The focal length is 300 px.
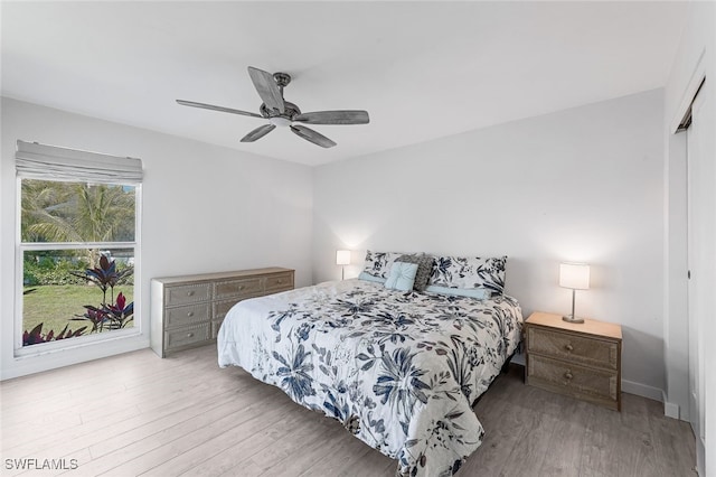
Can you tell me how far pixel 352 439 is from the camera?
194 cm

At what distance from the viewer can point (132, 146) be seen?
11.0 ft

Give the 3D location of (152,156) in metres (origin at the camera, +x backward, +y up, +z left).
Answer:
(-3.48, 0.95, 2.38)

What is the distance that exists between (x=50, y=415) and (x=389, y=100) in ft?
11.8

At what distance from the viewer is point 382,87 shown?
8.11 ft

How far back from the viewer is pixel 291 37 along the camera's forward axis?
1.84m

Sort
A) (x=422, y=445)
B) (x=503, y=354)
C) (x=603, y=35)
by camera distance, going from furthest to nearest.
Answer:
(x=503, y=354), (x=603, y=35), (x=422, y=445)

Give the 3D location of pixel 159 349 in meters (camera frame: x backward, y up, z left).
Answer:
(-3.23, -1.20, 2.13)

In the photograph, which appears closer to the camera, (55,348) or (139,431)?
(139,431)

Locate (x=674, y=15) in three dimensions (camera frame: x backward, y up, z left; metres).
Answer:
(-1.65, 1.23, -1.74)

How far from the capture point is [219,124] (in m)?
3.30

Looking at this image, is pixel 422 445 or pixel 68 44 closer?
pixel 422 445

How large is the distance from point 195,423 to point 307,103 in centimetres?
269

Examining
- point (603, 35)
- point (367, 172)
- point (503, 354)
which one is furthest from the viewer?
point (367, 172)

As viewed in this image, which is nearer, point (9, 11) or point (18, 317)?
point (9, 11)

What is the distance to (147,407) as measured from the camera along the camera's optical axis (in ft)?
7.47

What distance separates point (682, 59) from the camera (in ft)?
6.03

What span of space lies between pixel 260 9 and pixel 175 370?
10.1 ft

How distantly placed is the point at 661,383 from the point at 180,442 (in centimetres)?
362

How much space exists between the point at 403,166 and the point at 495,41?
7.34 ft

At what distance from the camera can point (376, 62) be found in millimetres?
2105

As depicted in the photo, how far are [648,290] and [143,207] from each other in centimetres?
502

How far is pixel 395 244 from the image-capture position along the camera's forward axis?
13.6ft
